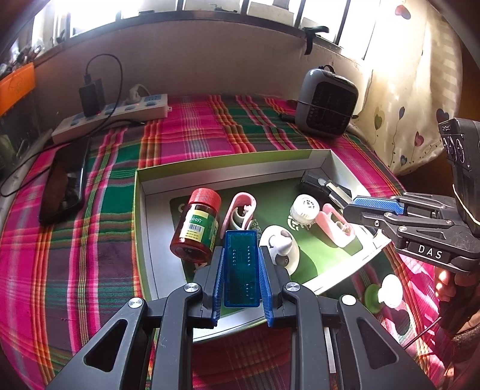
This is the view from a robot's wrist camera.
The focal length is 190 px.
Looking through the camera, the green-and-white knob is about 11 centimeters away.
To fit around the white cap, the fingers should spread 3 centimeters.
